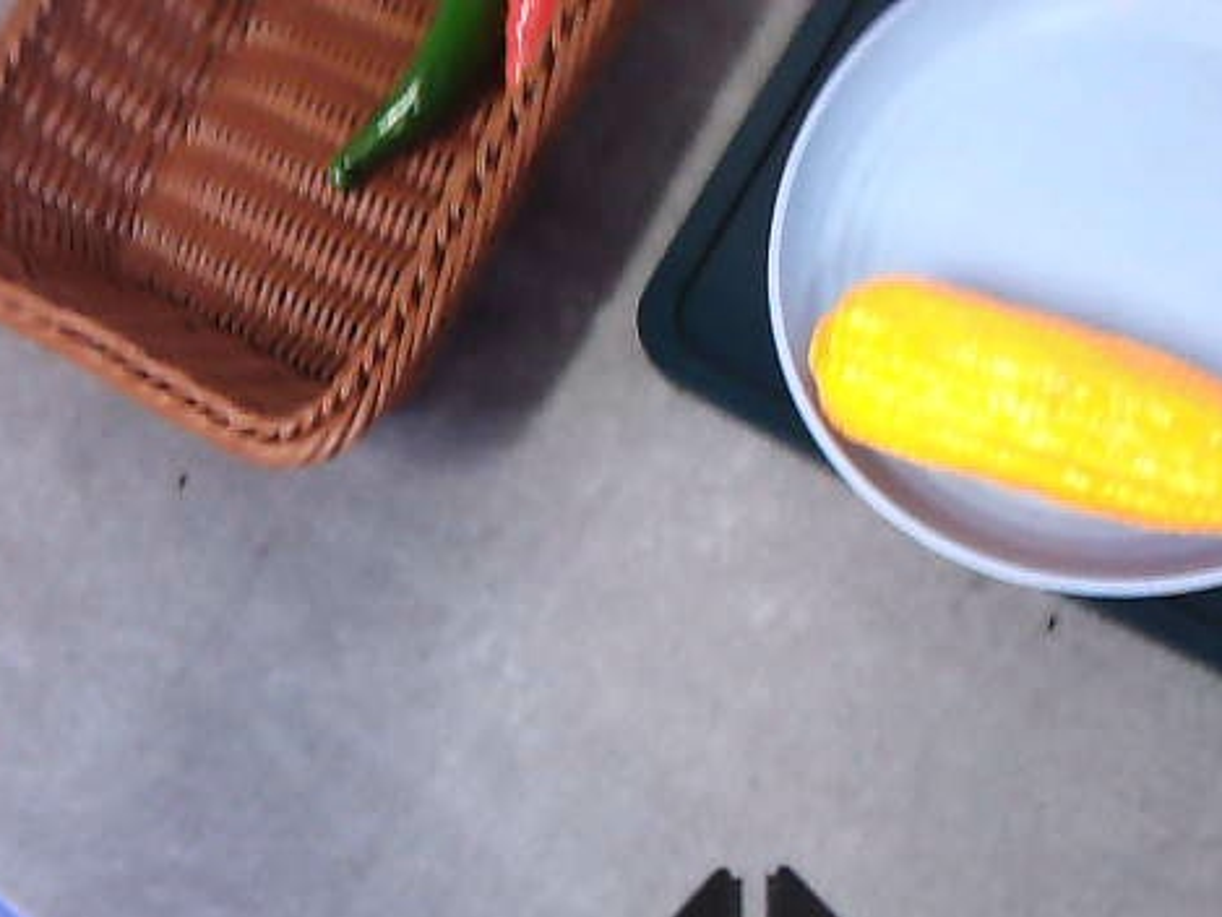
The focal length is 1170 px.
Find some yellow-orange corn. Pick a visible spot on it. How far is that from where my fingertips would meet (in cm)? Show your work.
Where the fingertips would meet: pixel (757, 903), depth ≈ 12.3 cm
Yellow-orange corn: pixel (939, 376), depth ≈ 31.4 cm
Ahead = object depth - fingertip depth = 31.4 - 12.3 = 19.1 cm
Right of the fingertips ≈ 5.0 cm
Down from the fingertips ≈ -9.5 cm
Distance = √(ahead² + right² + down²) = √(19.1² + 5.0² + (-9.5)²) = 21.9 cm
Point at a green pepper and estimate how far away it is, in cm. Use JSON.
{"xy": [457, 53], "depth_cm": 38.1}
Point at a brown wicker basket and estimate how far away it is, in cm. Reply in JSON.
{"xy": [121, 196], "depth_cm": 42.2}
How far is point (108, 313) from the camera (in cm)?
37.6
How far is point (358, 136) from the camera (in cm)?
39.1
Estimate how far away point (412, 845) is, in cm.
37.2
